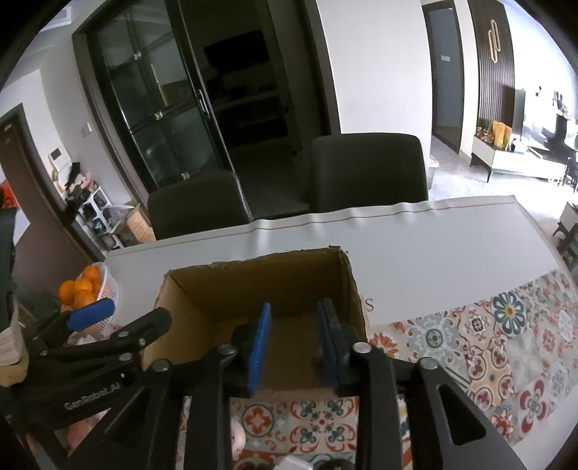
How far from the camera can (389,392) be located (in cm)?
5.4

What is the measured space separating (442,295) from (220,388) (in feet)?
1.254

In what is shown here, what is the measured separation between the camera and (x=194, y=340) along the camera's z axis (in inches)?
11.41

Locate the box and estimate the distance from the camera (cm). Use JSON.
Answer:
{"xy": [260, 282], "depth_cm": 27.7}

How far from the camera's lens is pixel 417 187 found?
595 mm

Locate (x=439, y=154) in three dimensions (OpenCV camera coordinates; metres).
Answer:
(1.788, -1.145, 2.090)

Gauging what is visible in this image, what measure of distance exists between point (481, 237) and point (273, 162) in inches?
91.78

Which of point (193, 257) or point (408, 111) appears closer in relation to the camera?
point (193, 257)

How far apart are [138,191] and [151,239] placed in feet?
1.355

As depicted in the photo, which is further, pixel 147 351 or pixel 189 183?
pixel 189 183

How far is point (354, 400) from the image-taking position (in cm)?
24.4

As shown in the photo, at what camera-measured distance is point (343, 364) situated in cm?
7.3

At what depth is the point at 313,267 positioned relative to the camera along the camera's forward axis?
0.259 meters

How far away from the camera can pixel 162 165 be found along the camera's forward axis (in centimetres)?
136.9

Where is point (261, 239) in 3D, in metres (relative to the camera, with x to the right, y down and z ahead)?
(-0.072, -0.023, 0.506)

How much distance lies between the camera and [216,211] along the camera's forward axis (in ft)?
1.921

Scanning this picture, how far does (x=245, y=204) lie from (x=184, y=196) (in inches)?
7.60

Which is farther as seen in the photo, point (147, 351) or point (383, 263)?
point (383, 263)
